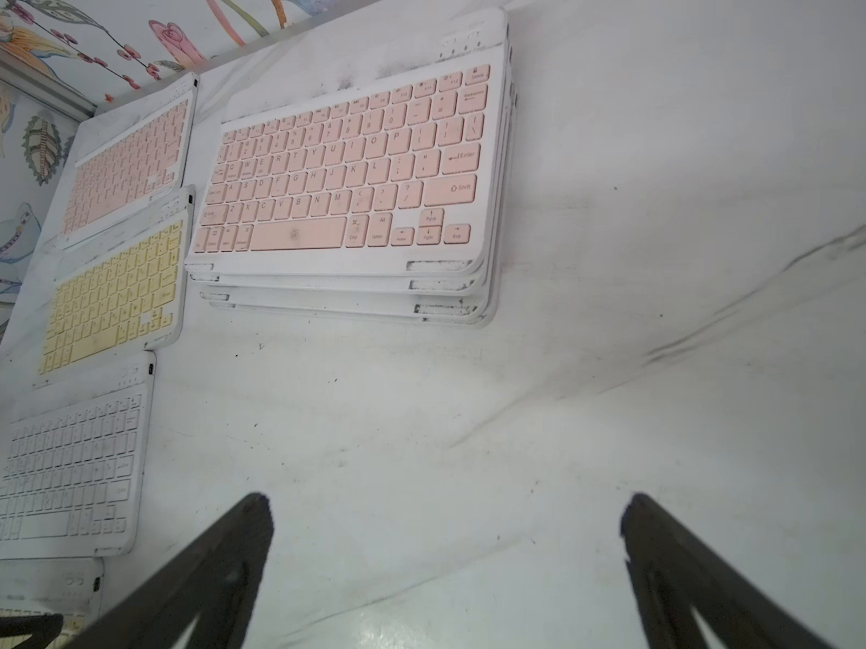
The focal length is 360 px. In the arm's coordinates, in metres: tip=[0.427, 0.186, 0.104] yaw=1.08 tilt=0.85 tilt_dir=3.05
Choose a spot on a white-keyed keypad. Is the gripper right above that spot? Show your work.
White-keyed keypad: pixel (67, 461)
Going straight down, the gripper lands at: (523, 481)
Offset right in the image ≈ -0.424 m
Offset up in the image ≈ -0.006 m, after correcting for the viewing angle (in raw pixels, the point is above the landing spot)
Image right, in the arm's axes = (cos(yaw), sin(yaw)) = (cos(1.08), sin(1.08)) = (0.471, 0.882)
Image up, in the arm's axes = (-sin(yaw), cos(yaw)) = (-0.882, 0.471)
Move = offset right × image right + offset up × image up = -0.424 × (0.471, 0.882) + (-0.006) × (-0.882, 0.471) = (-0.194, -0.377) m
Goal = tip + move = (0.427, 0.186) + (-0.194, -0.377) = (0.233, -0.191) m
Distance to move = √((-0.194)² + (-0.377)²) = 0.424 m
Lined up (within 0.02 m)? 0.424 ≥ 0.02, so no
